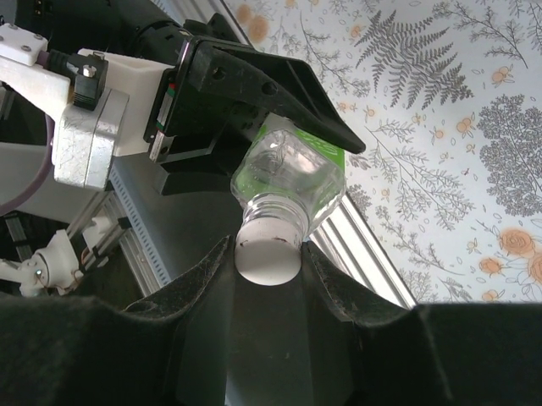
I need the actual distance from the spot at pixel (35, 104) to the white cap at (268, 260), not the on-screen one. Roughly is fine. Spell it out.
twelve centimetres
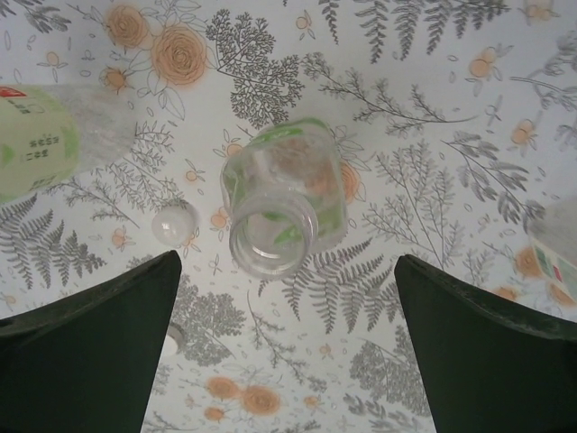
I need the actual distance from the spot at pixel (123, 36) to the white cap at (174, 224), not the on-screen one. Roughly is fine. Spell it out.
fourteen centimetres
